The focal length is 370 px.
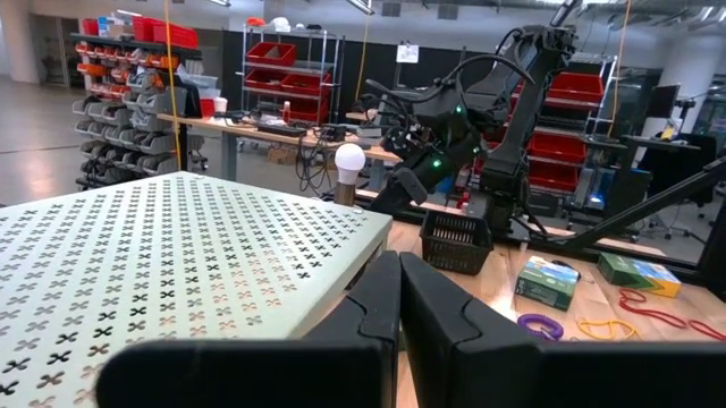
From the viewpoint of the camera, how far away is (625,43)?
3.836 meters

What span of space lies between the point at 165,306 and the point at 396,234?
0.569 meters

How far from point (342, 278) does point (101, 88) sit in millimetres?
3400

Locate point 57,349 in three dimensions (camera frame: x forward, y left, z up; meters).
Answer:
(0.133, 0.113, -0.052)

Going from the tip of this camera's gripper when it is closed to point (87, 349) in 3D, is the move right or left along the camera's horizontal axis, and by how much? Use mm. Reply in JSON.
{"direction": "left", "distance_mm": 113}

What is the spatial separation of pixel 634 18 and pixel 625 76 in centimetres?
67.3

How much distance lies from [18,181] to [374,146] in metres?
2.890

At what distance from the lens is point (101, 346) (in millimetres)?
138

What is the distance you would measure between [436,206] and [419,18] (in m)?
4.321

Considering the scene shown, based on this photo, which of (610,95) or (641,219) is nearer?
(641,219)

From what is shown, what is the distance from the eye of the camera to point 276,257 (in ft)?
0.742

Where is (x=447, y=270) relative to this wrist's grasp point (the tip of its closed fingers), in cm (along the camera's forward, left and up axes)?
(47.2, -11.9, -8.0)

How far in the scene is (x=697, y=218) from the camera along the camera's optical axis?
3.529 meters

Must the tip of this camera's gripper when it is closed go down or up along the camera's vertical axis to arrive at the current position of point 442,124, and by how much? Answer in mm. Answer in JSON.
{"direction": "up", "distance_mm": 135}

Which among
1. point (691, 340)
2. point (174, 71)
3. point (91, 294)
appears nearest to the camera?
point (91, 294)

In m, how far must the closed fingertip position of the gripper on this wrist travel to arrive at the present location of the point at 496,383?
0.066

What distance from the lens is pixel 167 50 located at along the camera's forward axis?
7.392 feet

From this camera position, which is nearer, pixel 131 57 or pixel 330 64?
pixel 131 57

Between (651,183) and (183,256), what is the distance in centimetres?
416.3

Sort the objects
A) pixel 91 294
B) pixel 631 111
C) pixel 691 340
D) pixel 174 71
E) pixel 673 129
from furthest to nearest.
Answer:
pixel 631 111, pixel 673 129, pixel 174 71, pixel 691 340, pixel 91 294

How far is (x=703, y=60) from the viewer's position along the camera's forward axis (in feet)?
12.028

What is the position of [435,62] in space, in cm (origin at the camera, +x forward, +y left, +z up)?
(445.1, -83.7, 176.1)

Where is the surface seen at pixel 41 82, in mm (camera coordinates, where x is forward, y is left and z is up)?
(4762, 4246, 1645)

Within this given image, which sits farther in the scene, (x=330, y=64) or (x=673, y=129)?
(x=330, y=64)

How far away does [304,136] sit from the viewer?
2.196 meters

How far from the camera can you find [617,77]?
11.902 ft

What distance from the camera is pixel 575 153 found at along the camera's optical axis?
11.861ft
